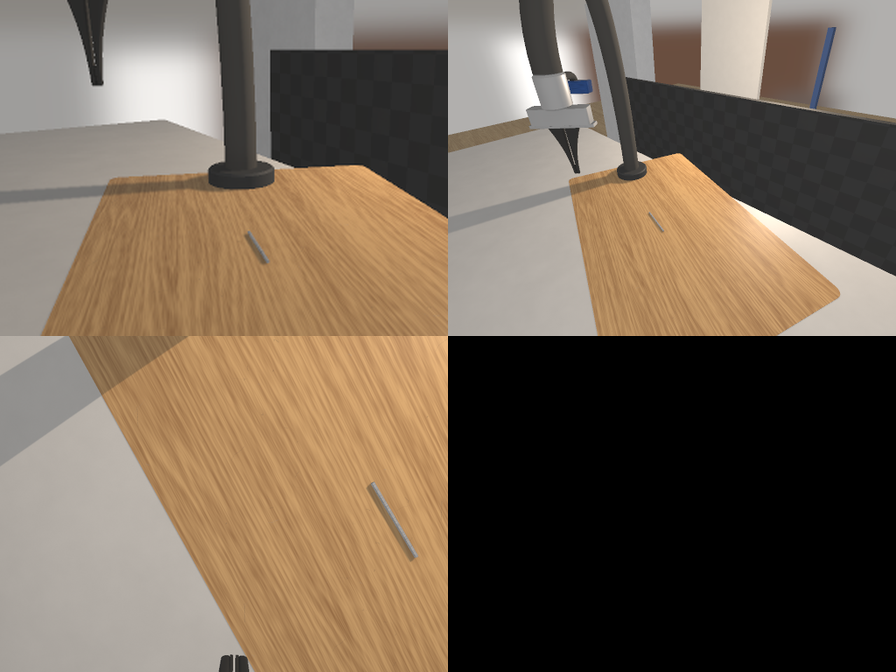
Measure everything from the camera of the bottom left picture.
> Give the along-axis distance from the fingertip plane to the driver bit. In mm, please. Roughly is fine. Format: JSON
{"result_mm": 150}
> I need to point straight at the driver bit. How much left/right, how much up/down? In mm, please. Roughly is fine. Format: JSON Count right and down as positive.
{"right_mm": 132, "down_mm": -33}
